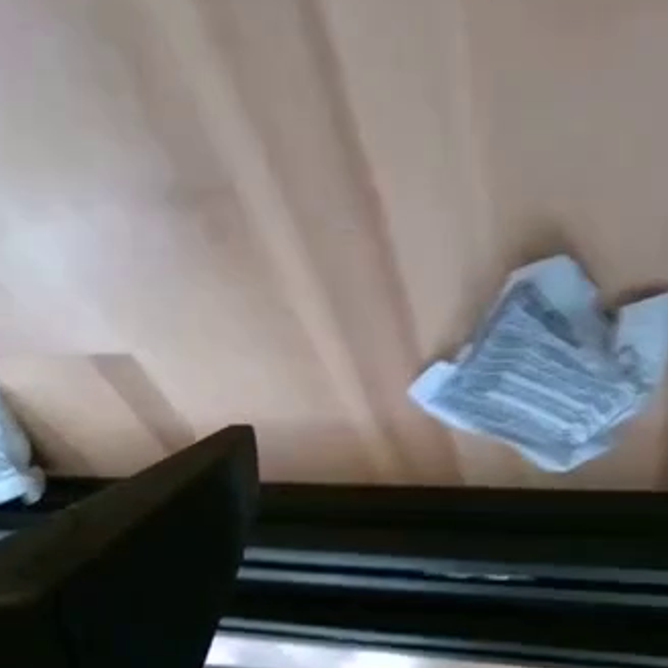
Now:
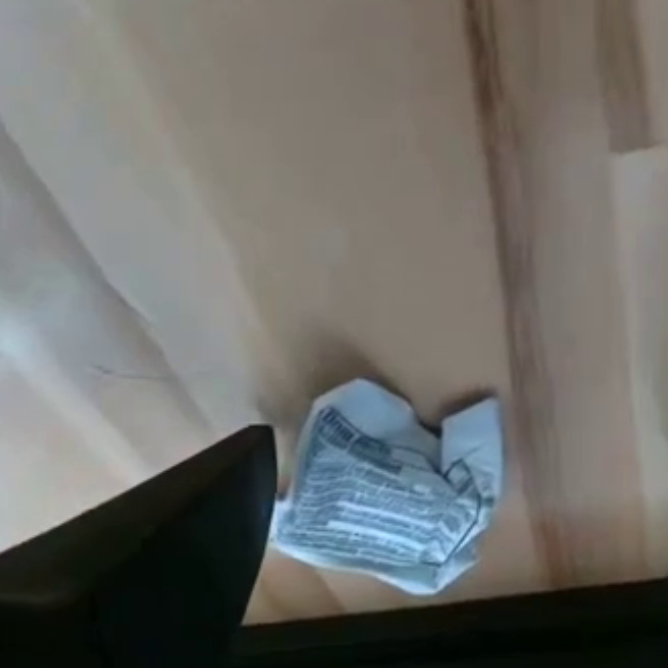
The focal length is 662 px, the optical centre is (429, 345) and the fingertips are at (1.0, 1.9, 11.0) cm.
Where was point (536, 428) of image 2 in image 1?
out of view
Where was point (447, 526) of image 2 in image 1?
[597, 408]
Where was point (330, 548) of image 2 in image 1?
[483, 416]
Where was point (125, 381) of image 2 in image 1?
[341, 235]
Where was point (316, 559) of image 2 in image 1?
[465, 423]
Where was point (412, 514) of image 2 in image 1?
[569, 392]
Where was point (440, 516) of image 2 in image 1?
[595, 397]
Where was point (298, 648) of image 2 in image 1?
[405, 509]
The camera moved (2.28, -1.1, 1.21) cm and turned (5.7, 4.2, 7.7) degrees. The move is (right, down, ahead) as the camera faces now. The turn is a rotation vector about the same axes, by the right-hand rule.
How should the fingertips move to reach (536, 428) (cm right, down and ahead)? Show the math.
In image 1: out of view, so can't triangulate
Estimated depth: about 11.1 cm
Right of the camera = (x - centre x) * depth / focal length = (536 - 429) * 11.1 / 662 = 1.8 cm
Down from the camera = (y - centre y) * depth / focal length = (428 - 345) * 11.1 / 662 = 1.4 cm
From the fingertips = (right, down, depth) - fingertips = (1.8, 1.4, 11.1) - (1.0, 1.9, 11.0) = (0.8, -0.5, 0.1) cm
Would closing now pinch that exact spot? yes
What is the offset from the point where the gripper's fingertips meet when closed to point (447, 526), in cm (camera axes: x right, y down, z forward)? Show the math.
In image 1: (597, 408)
Lens distortion: small
Corrected for the turn = (597, 408) rotated by (-5.7, -4.2, -7.7) degrees = (559, 454)
Disparity in x = 559 - 447 = 112 px
Pixels from centre = 559 - 429 = 130 px
Depth = (focal length * move right - pixels from centre * move ahead) / disparity = (662 * 2.28 - 130 * 1.21) / 112 = (1509.36 - 157.3) / 112 = 1352.06 / 112 = 12.1 cm
Right of the camera = (x - centre x) * depth / focal length = (447 - 429) * 12.1 / 662 = 0.3 cm
Down from the camera = (y - centre y) * depth / focal length = (526 - 345) * 12.1 / 662 = 3.3 cm
From the fingertips = (right, down, depth) - fingertips = (0.3, 3.3, 12.1) - (1.0, 1.9, 11.0) = (-0.7, 1.4, 1.1) cm
Would closing now pinch that exact spot? maybe
